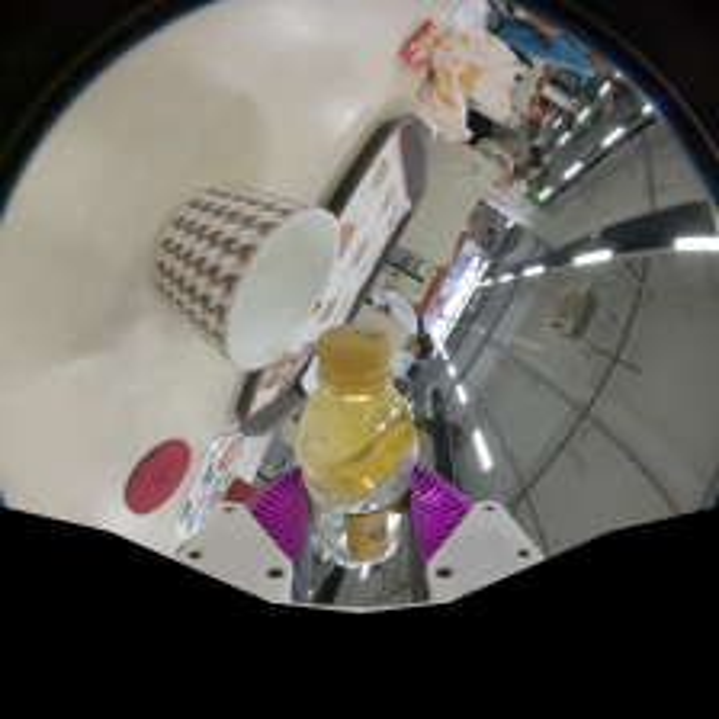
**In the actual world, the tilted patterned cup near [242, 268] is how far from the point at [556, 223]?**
7.078 metres.

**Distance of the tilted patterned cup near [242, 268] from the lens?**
0.082 metres.

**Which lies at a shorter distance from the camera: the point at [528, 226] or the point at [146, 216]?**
The point at [146, 216].

